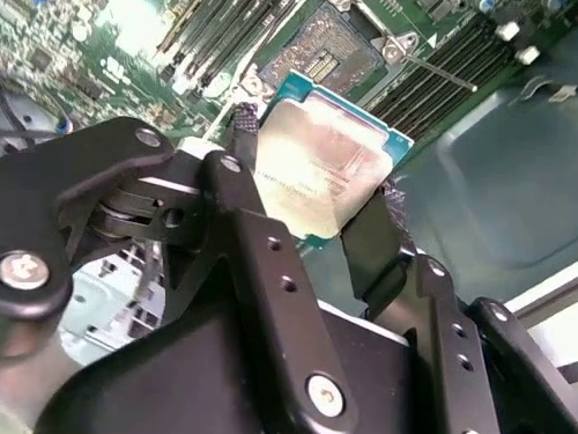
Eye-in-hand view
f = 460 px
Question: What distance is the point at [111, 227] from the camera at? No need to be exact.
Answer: 10 centimetres.

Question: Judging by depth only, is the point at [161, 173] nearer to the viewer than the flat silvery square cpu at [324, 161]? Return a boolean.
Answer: True

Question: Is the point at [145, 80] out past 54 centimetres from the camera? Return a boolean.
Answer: False

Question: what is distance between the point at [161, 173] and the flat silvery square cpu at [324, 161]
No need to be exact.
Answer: 6 centimetres.

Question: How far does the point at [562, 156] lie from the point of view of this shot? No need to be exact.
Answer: 22 centimetres.

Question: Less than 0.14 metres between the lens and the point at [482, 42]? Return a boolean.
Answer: False

